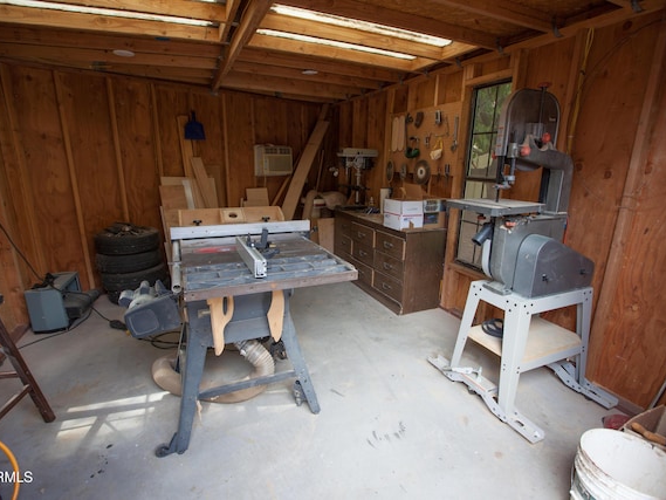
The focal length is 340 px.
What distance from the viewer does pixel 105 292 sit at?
3.55 metres

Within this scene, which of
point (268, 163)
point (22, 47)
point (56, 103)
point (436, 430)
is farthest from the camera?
point (268, 163)

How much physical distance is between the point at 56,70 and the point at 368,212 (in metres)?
3.42

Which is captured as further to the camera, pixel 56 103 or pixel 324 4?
pixel 56 103

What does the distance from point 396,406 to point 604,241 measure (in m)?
1.61

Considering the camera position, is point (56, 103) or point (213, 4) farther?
point (56, 103)

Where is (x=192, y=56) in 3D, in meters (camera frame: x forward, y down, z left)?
(2.82, -1.62, 1.18)

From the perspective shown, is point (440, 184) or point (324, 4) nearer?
point (324, 4)

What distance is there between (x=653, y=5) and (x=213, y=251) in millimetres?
2640

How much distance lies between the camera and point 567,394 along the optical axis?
2202 millimetres

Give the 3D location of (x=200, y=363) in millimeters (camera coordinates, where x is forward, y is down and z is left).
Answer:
(1674, 565, 659)

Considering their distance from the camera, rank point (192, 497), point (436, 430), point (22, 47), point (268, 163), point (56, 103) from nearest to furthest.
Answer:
point (192, 497) < point (436, 430) < point (22, 47) < point (56, 103) < point (268, 163)

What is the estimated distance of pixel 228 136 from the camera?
4383 mm

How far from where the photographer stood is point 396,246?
10.5 feet

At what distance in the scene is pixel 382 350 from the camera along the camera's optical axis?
2.65 m

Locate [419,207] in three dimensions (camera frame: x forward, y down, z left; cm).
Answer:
(310, -38, -78)

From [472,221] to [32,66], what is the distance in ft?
14.0

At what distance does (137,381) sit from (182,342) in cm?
37

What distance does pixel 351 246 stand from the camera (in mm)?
4063

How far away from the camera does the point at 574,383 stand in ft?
7.33

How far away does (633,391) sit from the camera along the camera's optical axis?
2.06m

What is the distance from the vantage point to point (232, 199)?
458cm

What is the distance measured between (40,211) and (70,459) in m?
2.74
